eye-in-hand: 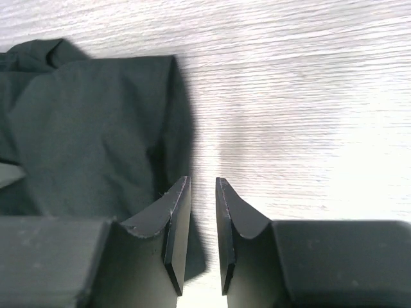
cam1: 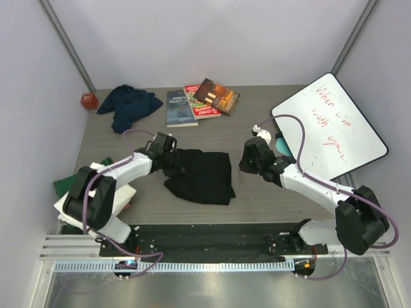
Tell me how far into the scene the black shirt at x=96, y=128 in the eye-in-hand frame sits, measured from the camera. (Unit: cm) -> 24 cm or so.
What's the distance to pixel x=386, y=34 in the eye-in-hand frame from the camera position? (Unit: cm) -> Roughly 17 cm from the viewpoint.
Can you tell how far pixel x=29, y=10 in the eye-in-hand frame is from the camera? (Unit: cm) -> 26 cm, roughly.
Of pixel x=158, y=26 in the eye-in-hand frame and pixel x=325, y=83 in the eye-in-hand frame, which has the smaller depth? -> Going with pixel x=325, y=83 in the eye-in-hand frame.
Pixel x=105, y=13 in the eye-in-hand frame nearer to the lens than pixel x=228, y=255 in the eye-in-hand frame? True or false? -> False
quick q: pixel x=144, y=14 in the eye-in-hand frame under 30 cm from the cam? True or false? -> True
